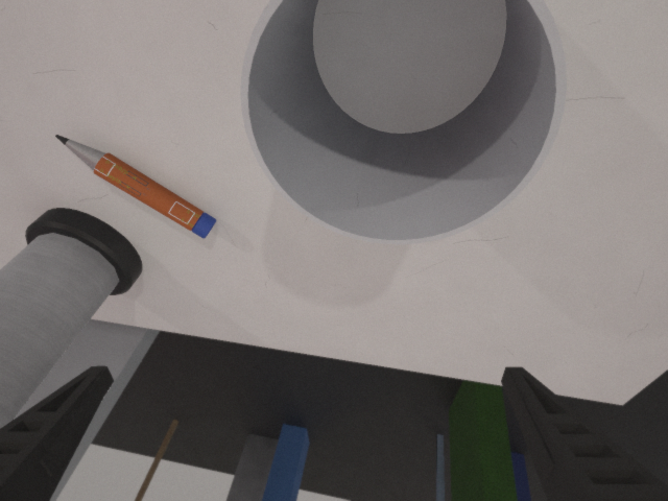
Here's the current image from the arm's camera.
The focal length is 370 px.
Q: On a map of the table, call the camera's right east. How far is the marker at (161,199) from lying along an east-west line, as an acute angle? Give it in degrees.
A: 36 deg.
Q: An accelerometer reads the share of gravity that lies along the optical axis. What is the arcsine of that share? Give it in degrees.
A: 44 deg.
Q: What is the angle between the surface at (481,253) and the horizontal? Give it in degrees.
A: 0 deg.
